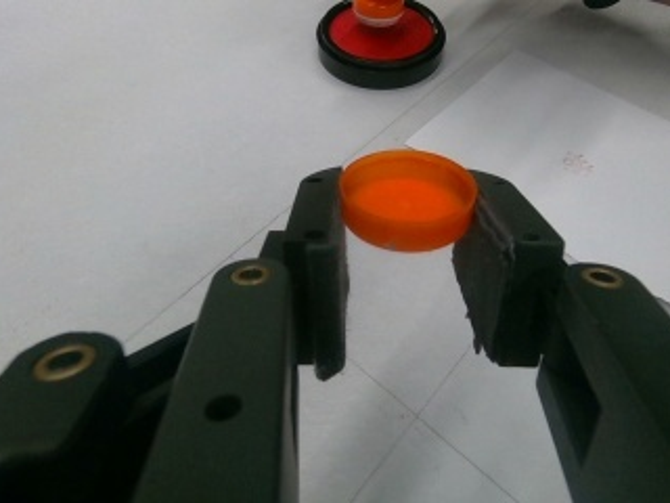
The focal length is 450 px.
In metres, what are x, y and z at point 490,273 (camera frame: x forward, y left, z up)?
(0.091, -0.032, -0.004)

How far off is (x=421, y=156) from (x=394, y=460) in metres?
0.090

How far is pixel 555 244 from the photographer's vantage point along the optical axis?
0.081m

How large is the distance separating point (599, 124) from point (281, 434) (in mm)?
227

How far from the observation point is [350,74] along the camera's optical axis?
22.7 cm

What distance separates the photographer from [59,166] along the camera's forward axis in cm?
20.7

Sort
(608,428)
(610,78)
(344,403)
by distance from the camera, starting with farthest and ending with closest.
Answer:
(610,78) → (344,403) → (608,428)

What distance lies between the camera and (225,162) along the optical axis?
0.676 feet

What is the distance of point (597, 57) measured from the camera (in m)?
0.242

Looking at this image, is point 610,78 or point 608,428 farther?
point 610,78

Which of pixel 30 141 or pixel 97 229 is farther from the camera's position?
pixel 30 141

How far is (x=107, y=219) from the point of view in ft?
0.623

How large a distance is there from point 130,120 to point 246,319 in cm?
18.9

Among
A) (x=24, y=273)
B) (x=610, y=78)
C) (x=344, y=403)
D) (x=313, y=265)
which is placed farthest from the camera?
(x=610, y=78)

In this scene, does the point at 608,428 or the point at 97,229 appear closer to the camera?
the point at 608,428

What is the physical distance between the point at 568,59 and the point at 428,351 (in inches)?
7.58

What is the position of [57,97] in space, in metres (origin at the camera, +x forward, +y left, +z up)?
(0.233, 0.137, 0.076)

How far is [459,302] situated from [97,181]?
160 millimetres

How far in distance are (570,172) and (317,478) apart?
0.535 ft

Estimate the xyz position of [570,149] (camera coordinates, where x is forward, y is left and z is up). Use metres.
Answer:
(0.204, -0.110, 0.048)

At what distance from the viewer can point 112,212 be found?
19.2 centimetres

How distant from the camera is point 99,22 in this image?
0.887 ft

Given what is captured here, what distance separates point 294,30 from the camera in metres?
0.261
